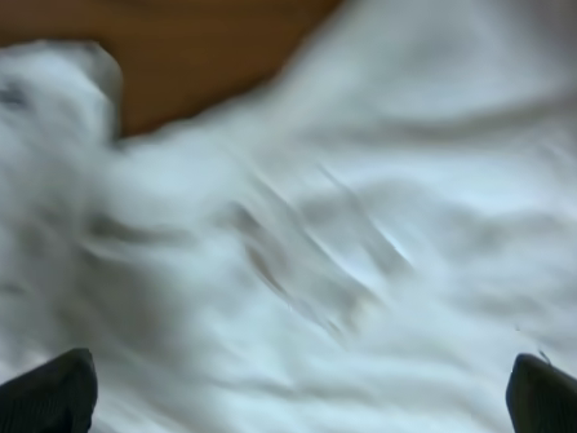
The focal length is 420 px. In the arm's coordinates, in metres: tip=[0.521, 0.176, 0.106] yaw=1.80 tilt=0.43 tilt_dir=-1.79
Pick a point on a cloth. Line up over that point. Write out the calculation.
Cloth: at (422, 215)
Spot straight below the gripper: (393, 254)
Offset right in the picture: about 0.012 m
Offset up in the picture: about 0.019 m
Picture right, in the arm's axes = (cos(yaw), sin(yaw)) = (cos(1.80), sin(1.80)) = (-0.227, 0.974)
Picture up, in the arm's axes = (-sin(yaw), cos(yaw)) = (-0.974, -0.227)
Move = offset right * picture right + offset up * picture up = 0.012 * (-0.227, 0.974) + 0.019 * (-0.974, -0.227) = (-0.021, 0.007) m
Target = tip + move = (0.521, 0.176) + (-0.021, 0.007) = (0.500, 0.183) m
Distance to move = sqrt((-0.021)^2 + 0.007^2) = 0.022 m
Already lined up (within 0.02 m)? 0.022 >= 0.02, so no
